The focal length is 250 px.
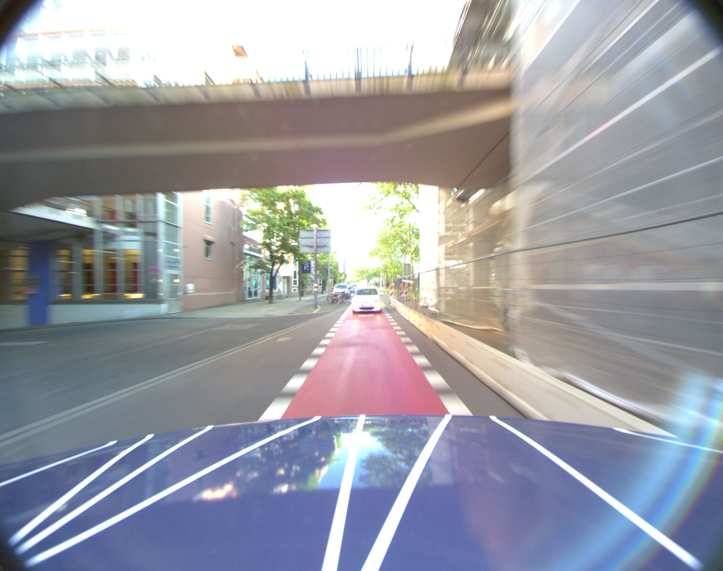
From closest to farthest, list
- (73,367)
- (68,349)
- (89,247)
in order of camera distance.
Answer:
(73,367)
(68,349)
(89,247)

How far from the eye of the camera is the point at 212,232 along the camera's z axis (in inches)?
719

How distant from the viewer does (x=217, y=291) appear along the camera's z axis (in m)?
18.7

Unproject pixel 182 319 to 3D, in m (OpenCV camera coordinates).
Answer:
(-9.37, 1.62, 13.16)

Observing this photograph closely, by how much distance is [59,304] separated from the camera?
44.6 ft

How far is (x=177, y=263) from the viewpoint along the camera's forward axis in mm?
14869

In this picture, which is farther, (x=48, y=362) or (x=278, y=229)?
(x=278, y=229)

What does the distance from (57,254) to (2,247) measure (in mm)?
4104

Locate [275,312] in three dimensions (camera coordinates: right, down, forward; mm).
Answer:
(-5555, 1539, 16122)

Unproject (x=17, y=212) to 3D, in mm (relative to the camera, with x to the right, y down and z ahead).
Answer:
(-12915, -2817, 9496)

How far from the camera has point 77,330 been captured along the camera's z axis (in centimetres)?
1164

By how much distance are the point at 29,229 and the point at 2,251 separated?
609 centimetres

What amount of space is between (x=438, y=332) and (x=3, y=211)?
15.6 m

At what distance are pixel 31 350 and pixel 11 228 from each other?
8549 millimetres

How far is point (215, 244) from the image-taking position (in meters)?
18.5

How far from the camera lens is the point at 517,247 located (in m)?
4.64

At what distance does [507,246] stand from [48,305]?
22114 millimetres

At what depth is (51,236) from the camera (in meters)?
13.0

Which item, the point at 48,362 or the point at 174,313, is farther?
the point at 174,313

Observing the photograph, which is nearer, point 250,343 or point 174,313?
point 250,343

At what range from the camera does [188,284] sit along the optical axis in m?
15.7

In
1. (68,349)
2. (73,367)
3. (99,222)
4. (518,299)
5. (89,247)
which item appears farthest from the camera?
(89,247)

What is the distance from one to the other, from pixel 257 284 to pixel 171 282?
9.27m
